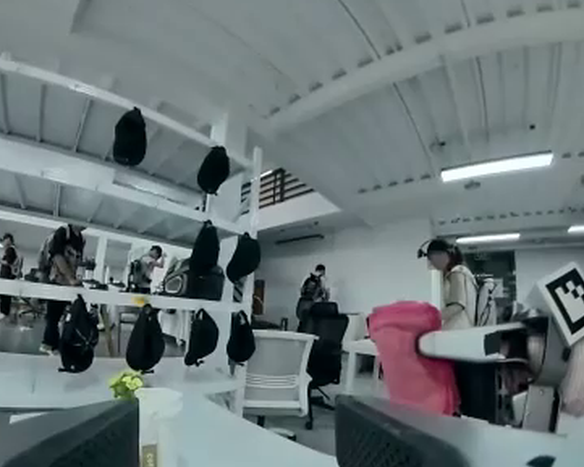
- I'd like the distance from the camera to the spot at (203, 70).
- 1.886 m
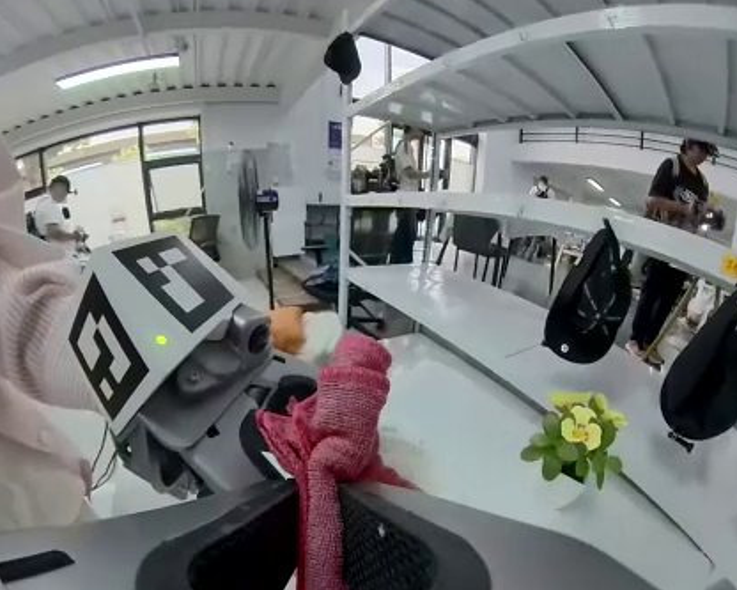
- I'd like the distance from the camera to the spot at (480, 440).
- 0.379 m
